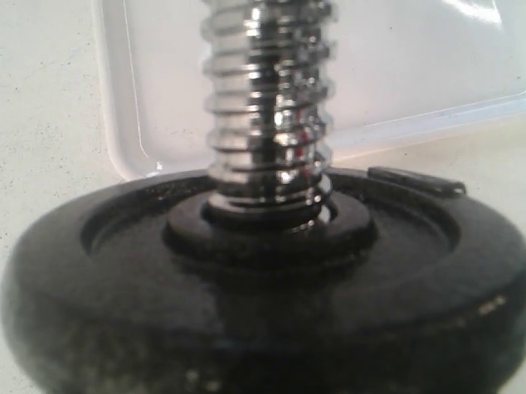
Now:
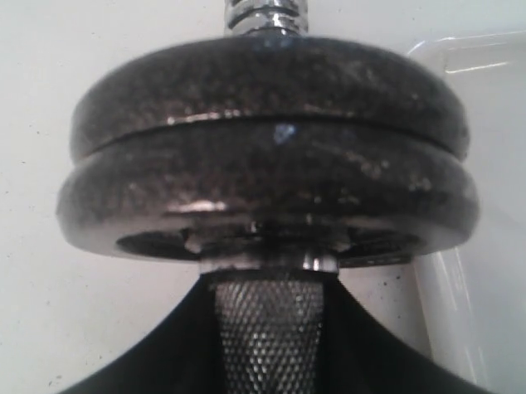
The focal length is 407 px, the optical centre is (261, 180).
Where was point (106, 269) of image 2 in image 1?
out of view
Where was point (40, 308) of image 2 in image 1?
out of view
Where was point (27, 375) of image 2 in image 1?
out of view
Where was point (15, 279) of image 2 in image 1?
out of view
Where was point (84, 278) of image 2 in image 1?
out of view
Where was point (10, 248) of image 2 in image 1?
out of view
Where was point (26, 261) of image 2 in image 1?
out of view
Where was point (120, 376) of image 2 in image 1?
on the gripper
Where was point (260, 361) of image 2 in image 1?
out of view
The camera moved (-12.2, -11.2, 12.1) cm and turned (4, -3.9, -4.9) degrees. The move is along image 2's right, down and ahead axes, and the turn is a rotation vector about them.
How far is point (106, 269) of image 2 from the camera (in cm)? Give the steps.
Match in image 1: out of view, so can't triangulate
Depth by eye ≈ 16.3 cm
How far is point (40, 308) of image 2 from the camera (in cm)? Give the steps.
Match in image 1: out of view, so can't triangulate
Depth by eye ≈ 16.0 cm
